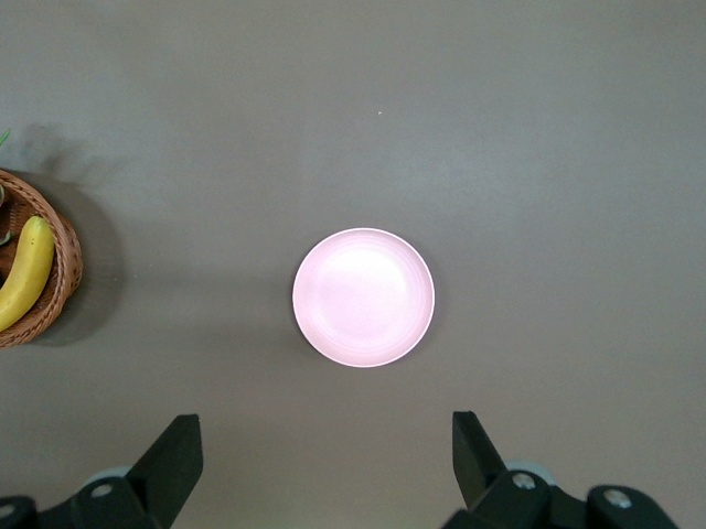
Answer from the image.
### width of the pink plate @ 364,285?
19.6 centimetres, roughly.

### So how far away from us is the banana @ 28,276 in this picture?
That's 57.4 centimetres.

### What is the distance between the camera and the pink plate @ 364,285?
About 60.5 centimetres.

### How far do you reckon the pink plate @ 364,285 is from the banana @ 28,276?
About 45.8 centimetres apart.

